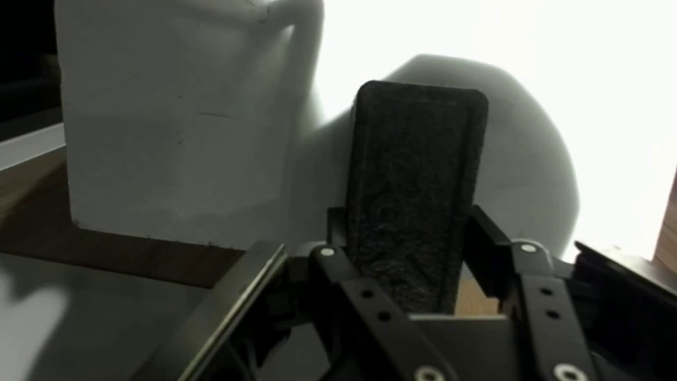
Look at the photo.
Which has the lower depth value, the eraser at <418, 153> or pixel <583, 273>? Pixel <583, 273>.
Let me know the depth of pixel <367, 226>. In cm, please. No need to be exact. I'd say 16 cm.
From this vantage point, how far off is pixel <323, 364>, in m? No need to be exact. It's roughly 0.35 m from the lens.
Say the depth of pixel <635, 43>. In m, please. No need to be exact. Looks like 0.15 m.
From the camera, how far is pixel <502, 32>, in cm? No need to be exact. About 16 cm.
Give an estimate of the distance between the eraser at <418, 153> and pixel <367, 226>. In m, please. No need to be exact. Around 0.04 m, point to point.
